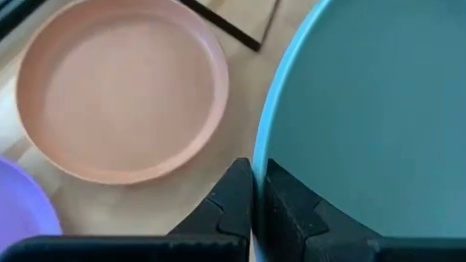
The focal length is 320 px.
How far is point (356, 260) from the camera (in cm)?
4.2
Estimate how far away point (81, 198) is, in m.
0.270
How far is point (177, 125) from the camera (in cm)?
29.9
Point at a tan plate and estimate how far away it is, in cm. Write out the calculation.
Position in the image: (123, 79)
Endpoints: (17, 87), (228, 87)
Apparent size = 228 - 17 = 211 px
Physical size ~ 18.7 cm
Depth = focal length * physical size / apparent size = 320 * 18.7 / 211 = 28.4 cm
